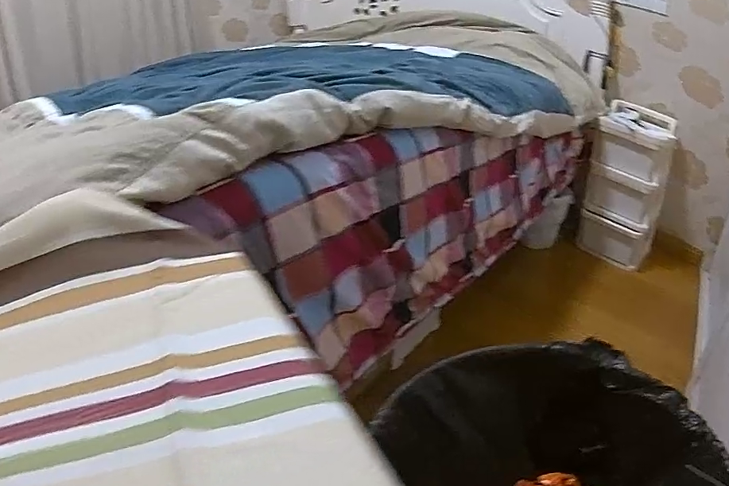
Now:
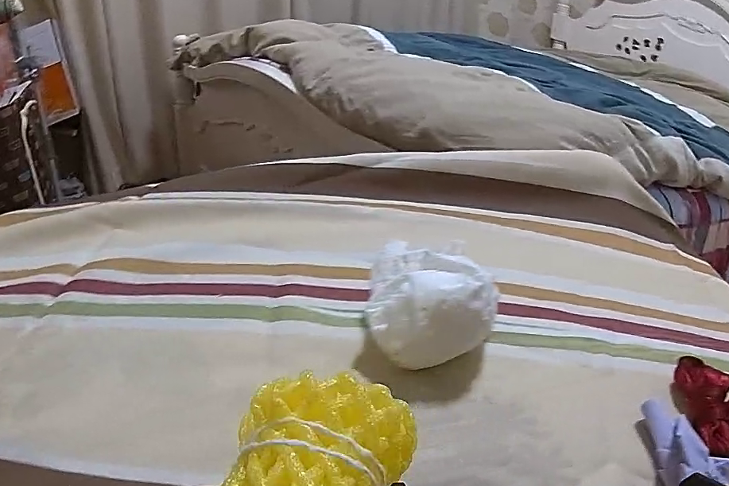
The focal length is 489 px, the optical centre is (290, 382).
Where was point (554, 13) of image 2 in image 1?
[288, 0]
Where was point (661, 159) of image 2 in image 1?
[252, 130]
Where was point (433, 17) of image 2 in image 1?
[161, 47]
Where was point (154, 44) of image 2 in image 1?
out of view
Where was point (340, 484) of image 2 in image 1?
out of view
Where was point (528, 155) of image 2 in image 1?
out of view
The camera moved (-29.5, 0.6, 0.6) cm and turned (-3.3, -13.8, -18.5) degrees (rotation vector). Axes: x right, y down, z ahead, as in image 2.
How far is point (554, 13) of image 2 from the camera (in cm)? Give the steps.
Match in image 1: (288, 0)
Lens distortion: too large to triangulate
Estimated depth ≈ 171.8 cm
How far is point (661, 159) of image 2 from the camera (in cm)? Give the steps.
Match in image 1: (252, 130)
Lens distortion: too large to triangulate
Estimated depth ≈ 41.8 cm
